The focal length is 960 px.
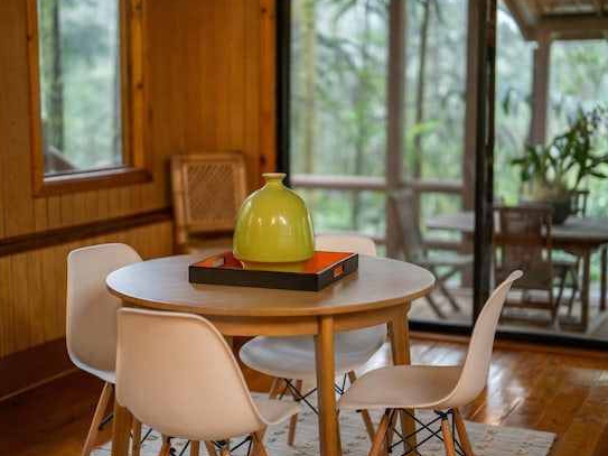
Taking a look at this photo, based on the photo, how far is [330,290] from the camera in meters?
2.77

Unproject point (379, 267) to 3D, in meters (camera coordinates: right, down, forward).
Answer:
(0.25, 0.13, 3.16)

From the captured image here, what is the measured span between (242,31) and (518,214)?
71.1 inches

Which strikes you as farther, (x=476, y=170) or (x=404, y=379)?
(x=476, y=170)

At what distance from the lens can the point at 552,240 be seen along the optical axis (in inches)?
193

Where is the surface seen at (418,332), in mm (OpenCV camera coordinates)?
(618, 564, 5198)

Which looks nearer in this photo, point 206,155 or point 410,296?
point 410,296

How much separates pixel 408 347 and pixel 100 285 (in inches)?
41.6

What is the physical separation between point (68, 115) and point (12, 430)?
5.18 ft

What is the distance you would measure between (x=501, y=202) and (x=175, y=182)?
1.69 metres

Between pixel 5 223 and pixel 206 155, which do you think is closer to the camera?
pixel 5 223

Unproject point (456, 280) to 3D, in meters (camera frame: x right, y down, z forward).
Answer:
(0.81, 0.28, 5.13)

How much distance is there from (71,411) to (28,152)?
3.67ft

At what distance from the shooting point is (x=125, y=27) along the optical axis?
4860 mm

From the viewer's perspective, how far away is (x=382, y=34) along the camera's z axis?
517cm

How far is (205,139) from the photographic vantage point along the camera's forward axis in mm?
5381

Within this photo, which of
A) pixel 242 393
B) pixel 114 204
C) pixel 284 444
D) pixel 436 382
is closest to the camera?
pixel 242 393

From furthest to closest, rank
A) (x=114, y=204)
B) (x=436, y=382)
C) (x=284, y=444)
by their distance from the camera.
(x=114, y=204)
(x=284, y=444)
(x=436, y=382)

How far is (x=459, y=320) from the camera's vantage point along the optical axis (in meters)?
5.14

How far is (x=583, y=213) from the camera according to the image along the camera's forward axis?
482 centimetres

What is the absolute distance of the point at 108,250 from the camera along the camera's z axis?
10.9ft

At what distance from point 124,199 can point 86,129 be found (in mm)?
397

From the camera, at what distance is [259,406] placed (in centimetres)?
257
